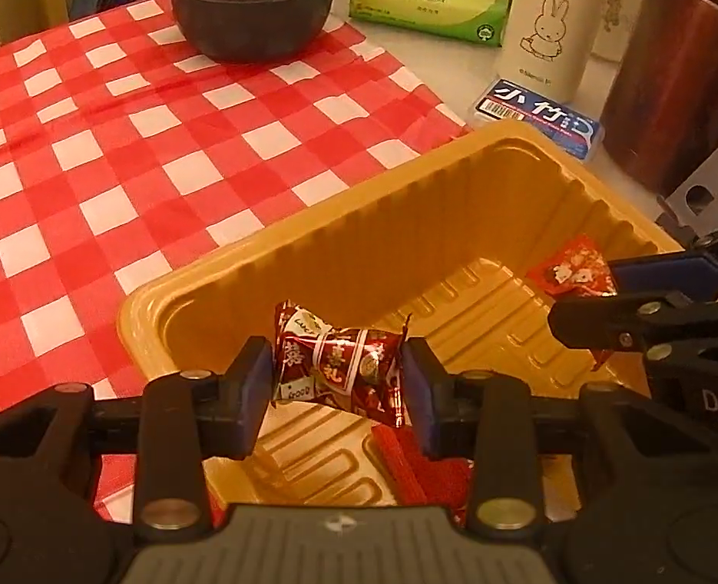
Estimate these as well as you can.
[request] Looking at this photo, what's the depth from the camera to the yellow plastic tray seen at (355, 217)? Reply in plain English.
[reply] From where the picture was taken, the yellow plastic tray seen at (355, 217) is about 0.227 m away.
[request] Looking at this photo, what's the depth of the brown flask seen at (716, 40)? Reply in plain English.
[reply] From where the picture was taken, the brown flask seen at (716, 40) is about 0.265 m away.
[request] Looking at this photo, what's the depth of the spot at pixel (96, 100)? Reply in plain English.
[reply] From where the picture was taken, the spot at pixel (96, 100) is about 0.350 m away.
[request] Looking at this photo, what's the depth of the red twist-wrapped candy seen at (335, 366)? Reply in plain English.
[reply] From where the picture was taken, the red twist-wrapped candy seen at (335, 366) is about 0.153 m away.
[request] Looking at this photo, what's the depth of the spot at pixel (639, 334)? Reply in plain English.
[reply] From where the picture was taken, the spot at pixel (639, 334) is about 0.158 m away.
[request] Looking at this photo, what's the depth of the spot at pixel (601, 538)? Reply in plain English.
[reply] From where the picture was taken, the spot at pixel (601, 538) is about 0.058 m away.
